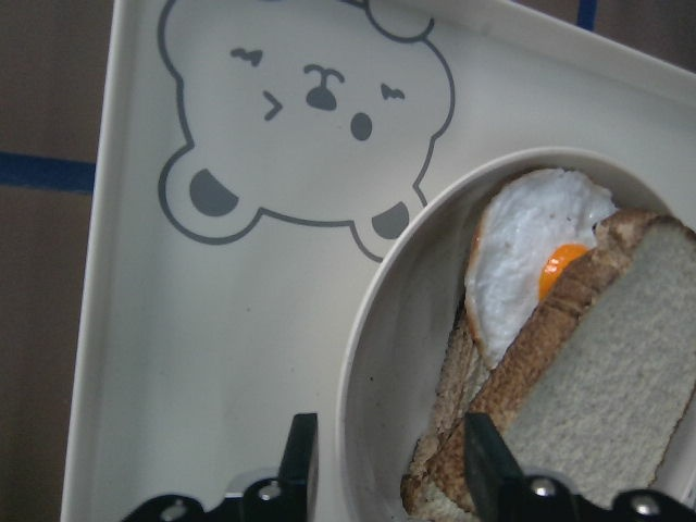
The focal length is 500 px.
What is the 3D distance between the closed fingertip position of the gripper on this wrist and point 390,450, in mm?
54

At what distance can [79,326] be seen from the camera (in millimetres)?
162

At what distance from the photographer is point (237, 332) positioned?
0.601 ft

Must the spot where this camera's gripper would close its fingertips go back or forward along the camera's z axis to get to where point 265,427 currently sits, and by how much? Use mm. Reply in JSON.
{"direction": "forward", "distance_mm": 29}

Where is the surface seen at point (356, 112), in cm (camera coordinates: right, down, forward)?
(0.2, -5.9, 19.7)

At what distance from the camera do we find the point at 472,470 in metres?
0.151

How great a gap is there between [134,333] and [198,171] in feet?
0.195

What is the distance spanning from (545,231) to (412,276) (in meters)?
0.058

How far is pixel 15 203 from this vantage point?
0.156 meters

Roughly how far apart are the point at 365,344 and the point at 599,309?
0.089m

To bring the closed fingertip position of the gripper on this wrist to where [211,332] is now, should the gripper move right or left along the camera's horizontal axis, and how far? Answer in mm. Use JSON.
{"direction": "left", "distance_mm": 62}

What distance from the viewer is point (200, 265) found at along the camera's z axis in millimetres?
177

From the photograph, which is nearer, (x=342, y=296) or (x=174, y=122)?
(x=174, y=122)

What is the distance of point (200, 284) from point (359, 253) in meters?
0.062

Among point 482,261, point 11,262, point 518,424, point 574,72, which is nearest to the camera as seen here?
point 11,262

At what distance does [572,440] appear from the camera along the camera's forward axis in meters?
0.192

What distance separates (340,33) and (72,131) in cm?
10.2

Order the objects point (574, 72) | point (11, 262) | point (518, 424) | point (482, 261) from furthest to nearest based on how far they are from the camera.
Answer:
1. point (574, 72)
2. point (482, 261)
3. point (518, 424)
4. point (11, 262)

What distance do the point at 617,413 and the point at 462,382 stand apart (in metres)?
0.063

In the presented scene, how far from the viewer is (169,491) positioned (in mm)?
176

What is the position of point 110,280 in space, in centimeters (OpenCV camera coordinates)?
(-7.9, 0.6, 16.5)

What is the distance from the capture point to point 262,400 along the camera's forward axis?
0.616 feet

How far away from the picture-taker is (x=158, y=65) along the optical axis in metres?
0.169

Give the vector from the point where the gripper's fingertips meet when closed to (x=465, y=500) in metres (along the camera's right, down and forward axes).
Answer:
(0.027, 0.025, 0.014)

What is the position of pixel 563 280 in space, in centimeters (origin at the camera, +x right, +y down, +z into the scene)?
(8.0, 0.6, 18.9)

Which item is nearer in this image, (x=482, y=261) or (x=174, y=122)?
(x=174, y=122)

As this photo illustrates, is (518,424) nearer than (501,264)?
Yes
